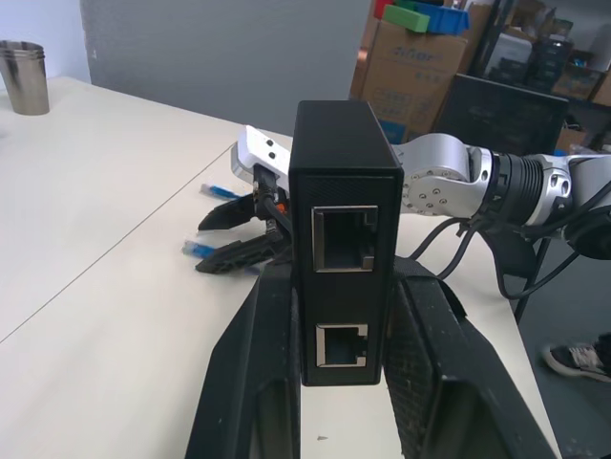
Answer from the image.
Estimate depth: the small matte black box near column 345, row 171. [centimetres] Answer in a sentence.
Looking through the camera, the small matte black box near column 345, row 171 is about 6.9 centimetres away.
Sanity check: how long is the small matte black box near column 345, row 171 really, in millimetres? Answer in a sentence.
The longest side of the small matte black box near column 345, row 171 is approximately 75 millimetres.
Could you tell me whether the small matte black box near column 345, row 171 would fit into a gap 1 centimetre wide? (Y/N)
N.
